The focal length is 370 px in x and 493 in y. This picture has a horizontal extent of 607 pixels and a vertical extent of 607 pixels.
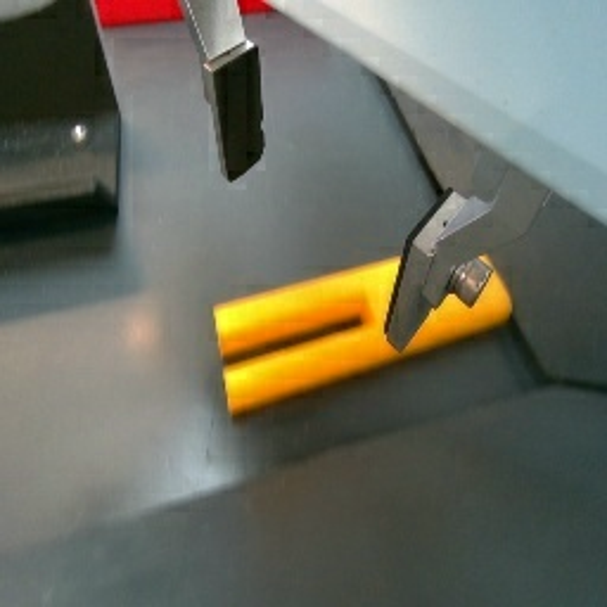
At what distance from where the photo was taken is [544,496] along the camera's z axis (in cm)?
11.5

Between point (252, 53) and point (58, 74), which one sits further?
point (58, 74)

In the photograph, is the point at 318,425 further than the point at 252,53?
Yes

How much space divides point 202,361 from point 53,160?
0.153 m

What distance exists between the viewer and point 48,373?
176mm

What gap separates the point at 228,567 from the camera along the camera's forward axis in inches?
4.37

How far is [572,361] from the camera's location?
0.172 m

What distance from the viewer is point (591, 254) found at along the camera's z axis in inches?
6.88

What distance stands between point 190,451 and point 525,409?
5.84 inches

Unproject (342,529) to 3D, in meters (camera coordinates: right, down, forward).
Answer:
(0.015, 0.054, 0.117)

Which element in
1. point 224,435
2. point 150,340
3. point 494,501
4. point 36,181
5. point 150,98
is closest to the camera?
point 494,501

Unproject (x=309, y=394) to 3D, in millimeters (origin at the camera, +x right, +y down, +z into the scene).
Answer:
(6, 33, 178)

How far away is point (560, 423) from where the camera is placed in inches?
5.83

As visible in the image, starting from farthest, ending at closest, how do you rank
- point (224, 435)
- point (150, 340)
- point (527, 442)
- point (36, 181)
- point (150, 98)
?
point (150, 98), point (36, 181), point (150, 340), point (224, 435), point (527, 442)

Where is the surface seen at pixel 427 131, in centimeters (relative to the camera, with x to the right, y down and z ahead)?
(9.3, -9.1, 26.0)

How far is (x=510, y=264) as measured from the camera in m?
0.201

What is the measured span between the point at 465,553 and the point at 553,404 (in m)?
0.092

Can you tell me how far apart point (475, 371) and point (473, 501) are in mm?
81

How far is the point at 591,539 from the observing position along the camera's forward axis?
9.9 cm

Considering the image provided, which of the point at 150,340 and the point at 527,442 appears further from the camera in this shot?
the point at 150,340

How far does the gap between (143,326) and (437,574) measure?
15.7 centimetres

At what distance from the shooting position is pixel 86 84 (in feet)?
0.817

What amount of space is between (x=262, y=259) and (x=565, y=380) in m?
0.160
